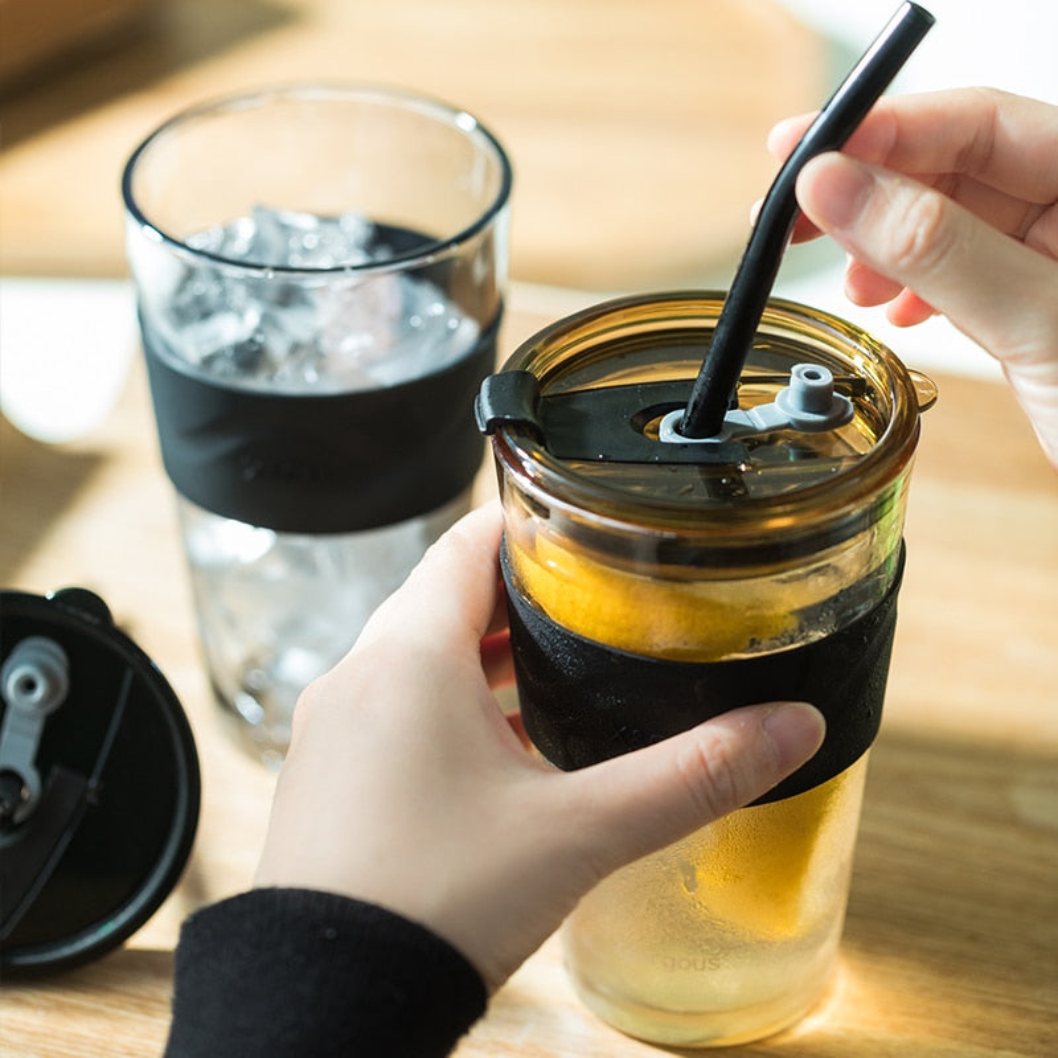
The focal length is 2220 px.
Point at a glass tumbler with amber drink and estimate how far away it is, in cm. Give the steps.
Pixel: (705, 627)
Edges: (694, 294), (721, 1040)
Apparent span = sqrt((721 - 694)^2 + (1040 - 294)^2) = 746 px
Physical span: about 16.2 cm
Distance from the camera = focal length * physical span / apparent span = 2220 * 16.2 / 746 = 48.2 cm
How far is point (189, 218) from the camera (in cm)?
66.5
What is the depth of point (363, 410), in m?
0.581
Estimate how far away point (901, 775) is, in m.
0.629
